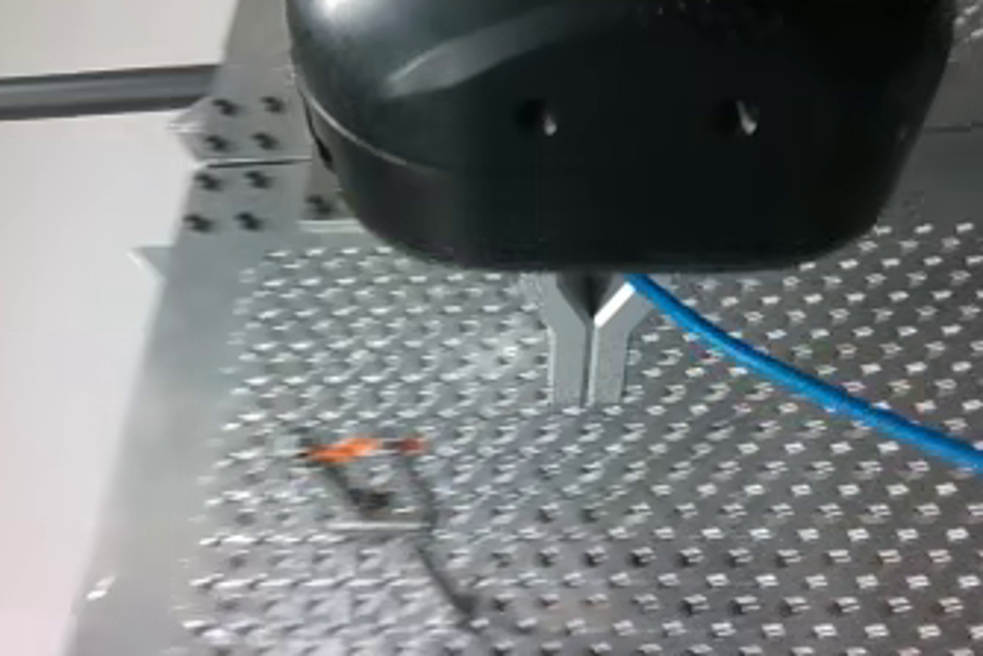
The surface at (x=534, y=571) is 0.0 inches above the table.
